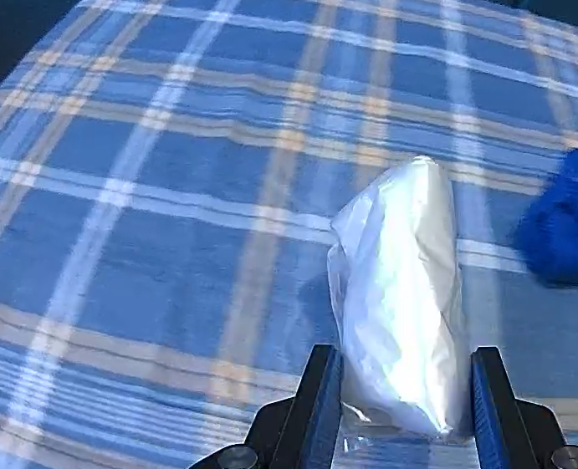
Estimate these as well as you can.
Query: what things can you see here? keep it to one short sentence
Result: a shiny white plastic-wrapped item, part of a bright blue object, a plaid cloth and two dark gripper fingers.
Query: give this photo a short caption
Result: gripper at a white wrapped item on plaid cloth
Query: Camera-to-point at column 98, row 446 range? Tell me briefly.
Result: It's about 14.4 centimeters away.
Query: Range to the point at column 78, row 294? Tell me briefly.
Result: It's about 17.8 centimeters away.
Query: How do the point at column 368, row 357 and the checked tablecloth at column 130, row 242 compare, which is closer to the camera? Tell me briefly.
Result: The point at column 368, row 357 is in front.
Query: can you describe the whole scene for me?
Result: a gripper with two dark fingers is reaching toward a shiny white item that looks wrapped in plastic. it's lying on a blue plaid cloth with white and tan stripes. part of a bright blue object shows at the right edge.
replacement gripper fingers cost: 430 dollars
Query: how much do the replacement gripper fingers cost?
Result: 430 dollars
